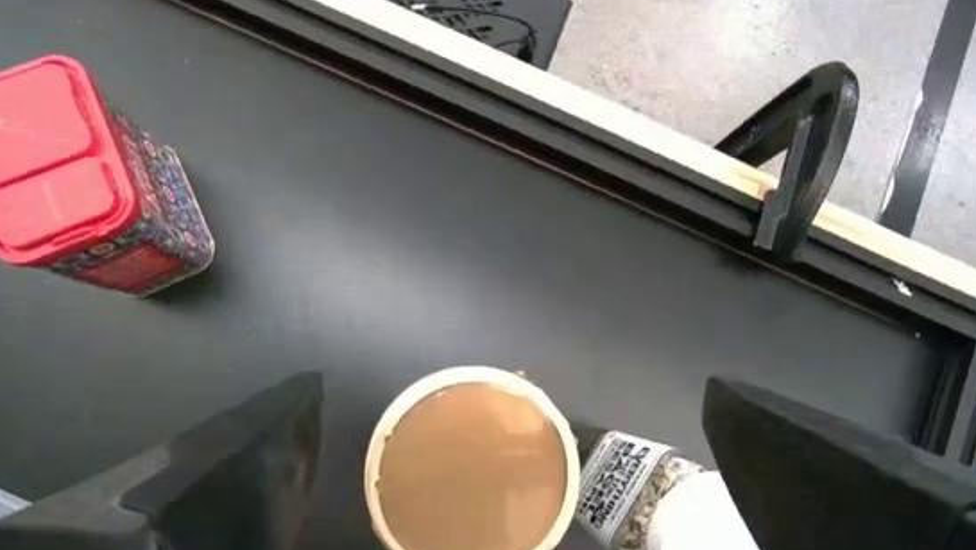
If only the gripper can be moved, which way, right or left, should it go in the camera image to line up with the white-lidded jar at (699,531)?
right
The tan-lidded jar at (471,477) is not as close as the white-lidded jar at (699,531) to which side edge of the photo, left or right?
right
